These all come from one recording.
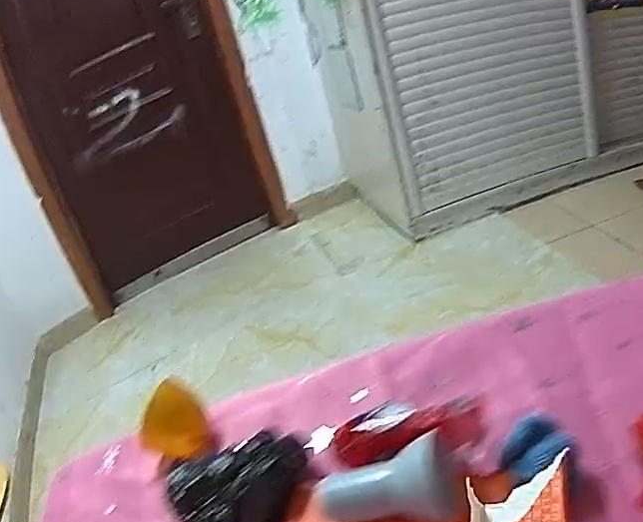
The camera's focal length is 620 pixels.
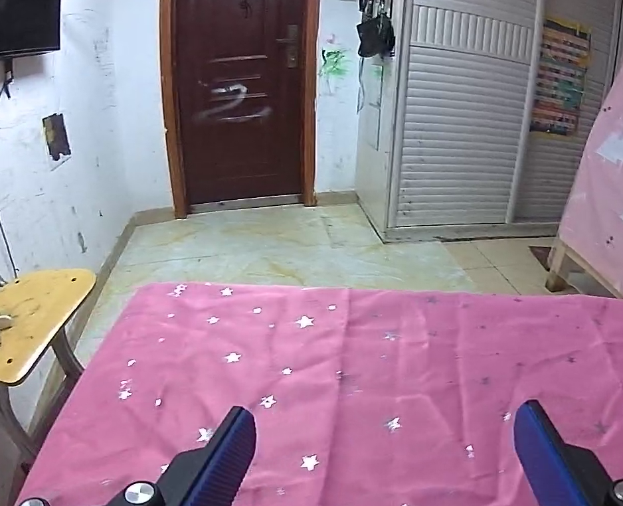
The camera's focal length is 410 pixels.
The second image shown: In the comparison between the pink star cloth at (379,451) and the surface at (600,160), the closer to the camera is the pink star cloth at (379,451).
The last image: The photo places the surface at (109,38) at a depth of 75.0 inches.
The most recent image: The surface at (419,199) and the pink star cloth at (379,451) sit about 75.8 inches from each other.
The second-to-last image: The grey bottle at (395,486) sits 7.9 inches from the camera.
